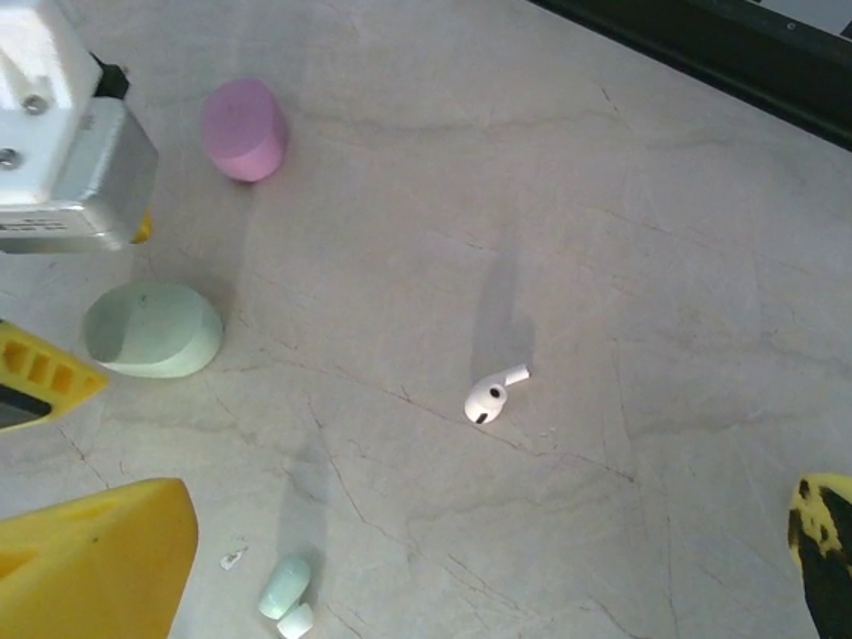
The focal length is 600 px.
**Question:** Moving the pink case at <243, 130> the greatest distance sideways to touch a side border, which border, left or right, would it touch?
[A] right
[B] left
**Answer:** [A] right

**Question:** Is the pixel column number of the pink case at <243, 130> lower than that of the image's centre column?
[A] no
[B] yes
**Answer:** [B] yes

